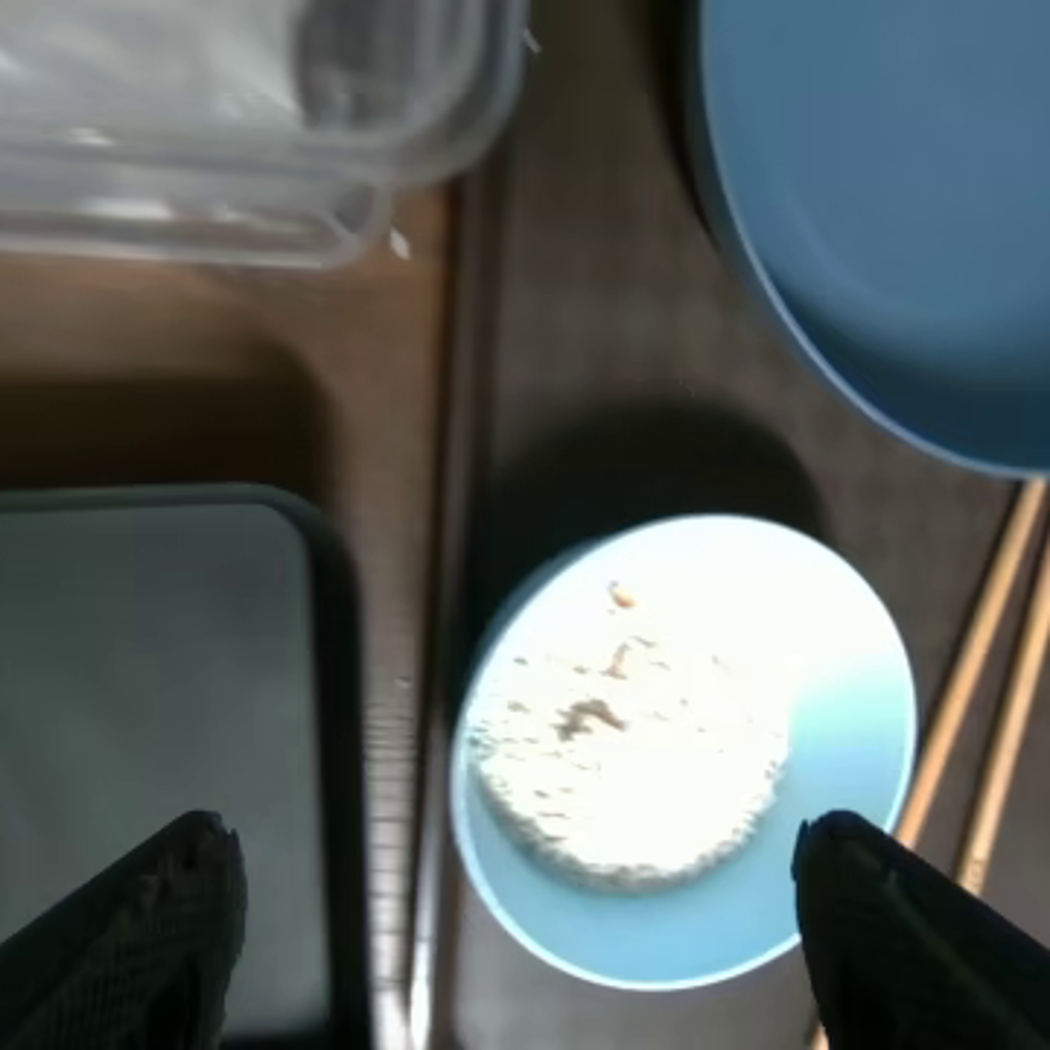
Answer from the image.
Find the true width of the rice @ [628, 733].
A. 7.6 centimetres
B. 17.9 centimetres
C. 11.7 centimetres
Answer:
A. 7.6 centimetres
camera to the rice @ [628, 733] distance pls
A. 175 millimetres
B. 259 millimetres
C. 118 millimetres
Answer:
B. 259 millimetres
